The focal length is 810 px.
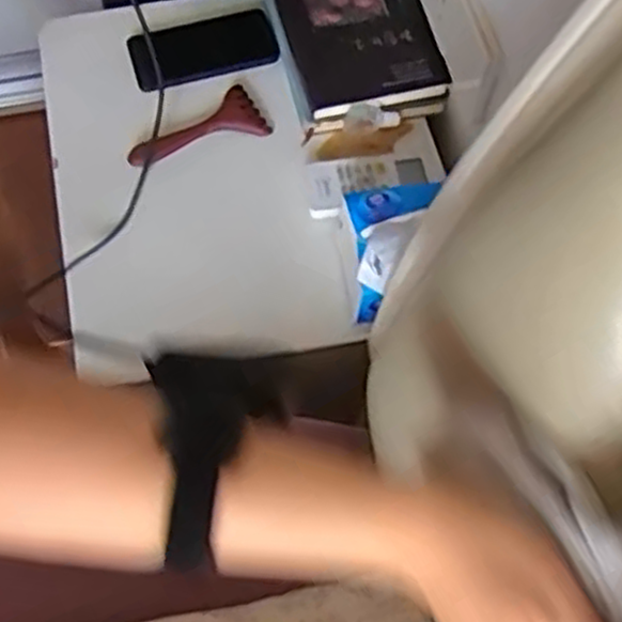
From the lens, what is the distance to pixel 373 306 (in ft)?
2.23

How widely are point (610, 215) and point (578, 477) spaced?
10.7 centimetres

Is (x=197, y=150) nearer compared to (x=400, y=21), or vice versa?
(x=400, y=21)

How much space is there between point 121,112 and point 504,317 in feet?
1.86

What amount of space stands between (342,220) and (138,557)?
45.9cm

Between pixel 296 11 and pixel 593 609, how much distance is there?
701 millimetres

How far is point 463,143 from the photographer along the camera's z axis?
81.7 cm

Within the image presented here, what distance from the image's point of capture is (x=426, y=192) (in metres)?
0.69

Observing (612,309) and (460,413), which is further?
(460,413)

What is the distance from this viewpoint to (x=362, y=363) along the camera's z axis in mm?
709

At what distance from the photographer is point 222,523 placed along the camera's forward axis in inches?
12.58

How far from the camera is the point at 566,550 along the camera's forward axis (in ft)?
1.04

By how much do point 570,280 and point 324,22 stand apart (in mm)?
582

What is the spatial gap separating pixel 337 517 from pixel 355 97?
22.23 inches

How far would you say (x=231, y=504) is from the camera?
0.32 meters

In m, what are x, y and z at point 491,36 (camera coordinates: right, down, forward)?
(0.150, -0.229, 0.687)

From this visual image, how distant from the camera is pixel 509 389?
0.37 m

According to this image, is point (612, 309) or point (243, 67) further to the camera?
point (243, 67)

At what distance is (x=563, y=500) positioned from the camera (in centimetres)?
32.7

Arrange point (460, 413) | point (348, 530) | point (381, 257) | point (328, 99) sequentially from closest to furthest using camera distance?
point (348, 530)
point (460, 413)
point (381, 257)
point (328, 99)

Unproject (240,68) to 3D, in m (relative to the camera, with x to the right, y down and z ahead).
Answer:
(-0.073, -0.252, 0.845)

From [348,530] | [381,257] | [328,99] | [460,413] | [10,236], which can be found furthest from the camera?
[10,236]

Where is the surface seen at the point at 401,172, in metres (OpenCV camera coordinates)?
(0.086, -0.133, 0.783)
